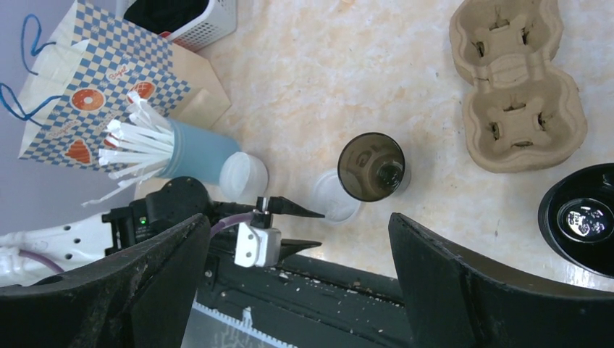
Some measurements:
**Question:** Next: the table near (300, 225) or the lidless black cup near (580, 216), which is closer to the camera?
1: the table
2: the lidless black cup
**Answer:** 2: the lidless black cup

**Question:** Looking at this photo, what's the depth of the surface at (194, 175)?
1: 56.7 cm
2: 451.1 cm
3: 113.2 cm
4: 226.0 cm
**Answer:** 1: 56.7 cm

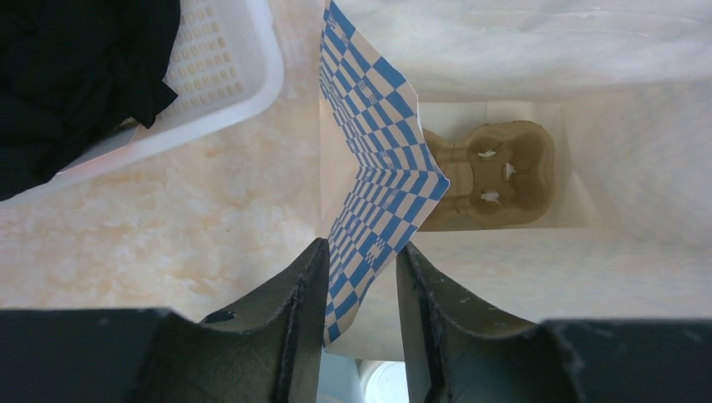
**Question:** Next: the surface at (93, 194) or the surface at (18, 81), which is closer to the camera?
1: the surface at (18, 81)
2: the surface at (93, 194)
**Answer:** 1: the surface at (18, 81)

**Question:** Looking at this photo, what's the depth of the surface at (79, 342)? In centimeters, please.
**Answer:** 3.1 cm.

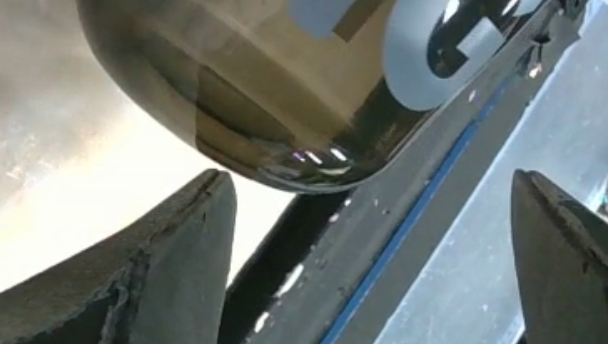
**Question:** Next: the surface at (22, 308) or the surface at (273, 338), which is closer to the camera?
1: the surface at (22, 308)
2: the surface at (273, 338)
**Answer:** 1: the surface at (22, 308)

**Question:** Looking at this photo, what's the depth of the surface at (162, 157)?
1: 18.4 cm
2: 77.8 cm
3: 29.7 cm
4: 48.1 cm
**Answer:** 1: 18.4 cm

